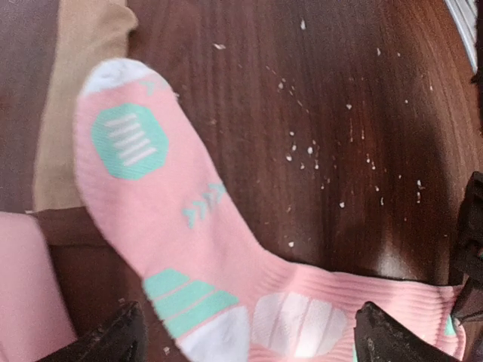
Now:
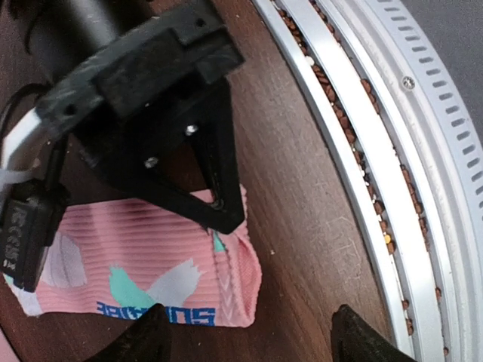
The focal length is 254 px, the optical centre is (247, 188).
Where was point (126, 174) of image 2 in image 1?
moved
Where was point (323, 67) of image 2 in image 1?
out of view
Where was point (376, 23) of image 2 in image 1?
out of view
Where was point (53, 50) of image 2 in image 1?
moved
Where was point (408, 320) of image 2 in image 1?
out of view
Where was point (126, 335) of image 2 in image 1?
on the gripper
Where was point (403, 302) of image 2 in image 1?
out of view
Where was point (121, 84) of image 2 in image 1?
moved
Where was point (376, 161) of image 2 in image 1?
out of view
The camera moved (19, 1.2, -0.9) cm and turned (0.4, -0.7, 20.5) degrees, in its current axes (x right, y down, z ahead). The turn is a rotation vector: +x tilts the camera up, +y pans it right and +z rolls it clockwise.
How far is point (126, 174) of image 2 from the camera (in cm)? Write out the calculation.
In image 1: it moved, so can't triangulate
Depth by eye ≈ 9.0 cm
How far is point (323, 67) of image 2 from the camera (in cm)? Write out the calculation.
In image 1: out of view, so can't triangulate
Depth by eye ≈ 16.0 cm
